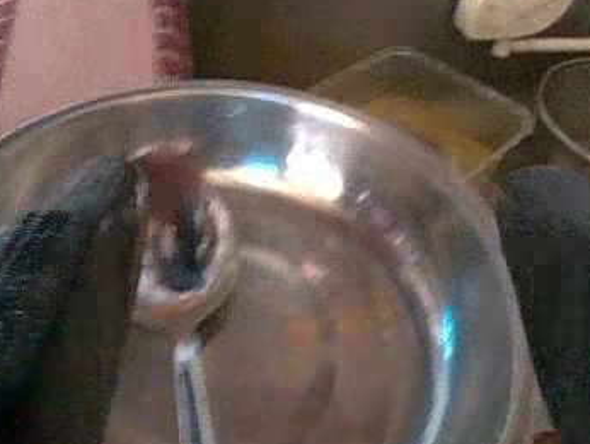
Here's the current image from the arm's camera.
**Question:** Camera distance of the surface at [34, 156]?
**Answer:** 20.0 cm

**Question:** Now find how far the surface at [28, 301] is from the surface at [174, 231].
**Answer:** 15.6 cm

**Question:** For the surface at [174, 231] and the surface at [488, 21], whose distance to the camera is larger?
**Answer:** the surface at [488, 21]

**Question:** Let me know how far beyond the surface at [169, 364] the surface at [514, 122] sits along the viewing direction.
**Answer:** 21.7 cm

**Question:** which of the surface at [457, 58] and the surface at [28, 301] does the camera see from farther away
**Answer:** the surface at [457, 58]

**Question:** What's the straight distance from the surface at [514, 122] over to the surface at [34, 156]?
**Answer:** 30.8 cm

